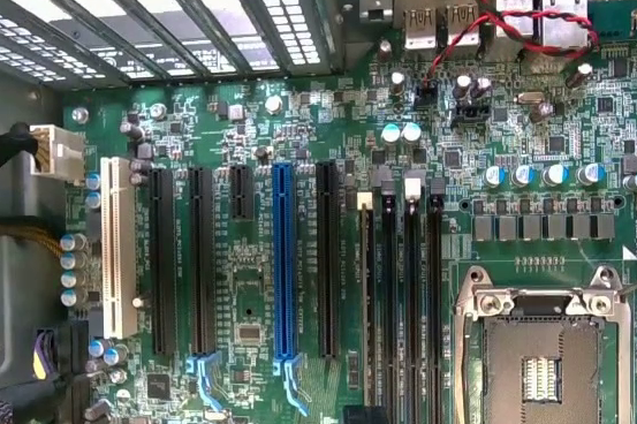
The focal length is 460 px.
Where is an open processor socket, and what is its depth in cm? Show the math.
Location: (543, 370)
Endpoints: (454, 385), (630, 385)
Size in pixels = 630 - 454 = 176 px
Actual size ≈ 7.8 cm
Depth = focal length × actual size / size in pixels = 460 × 7.8 / 176 = 20.4 cm
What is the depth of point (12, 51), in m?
0.184
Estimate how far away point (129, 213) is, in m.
0.221
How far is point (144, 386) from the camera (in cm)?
22.9
